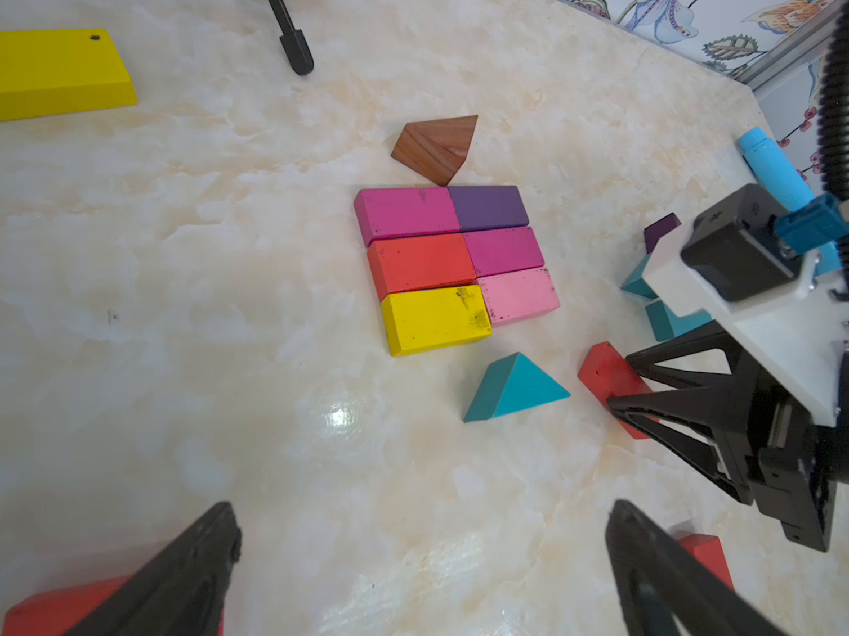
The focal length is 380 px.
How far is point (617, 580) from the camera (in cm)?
9.2
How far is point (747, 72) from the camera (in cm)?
62.9
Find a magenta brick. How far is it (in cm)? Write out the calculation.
Pixel: (394, 212)
Opposite edges: (402, 188), (410, 236)
Size in the image = √((410 − 402)² + (236 − 188)²) = 49 px
Physical size ≈ 2.9 cm
Distance from the camera = focal length × physical size ÷ size in the image = 380 × 2.9 ÷ 49 = 22.5 cm
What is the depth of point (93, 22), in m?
0.196
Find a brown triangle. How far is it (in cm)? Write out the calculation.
Pixel: (432, 144)
Opposite edges: (405, 125), (466, 154)
Size in the image = √((466 − 405)² + (154 − 125)²) = 68 px
Physical size ≈ 4.1 cm
Distance from the camera = focal length × physical size ÷ size in the image = 380 × 4.1 ÷ 68 = 22.9 cm
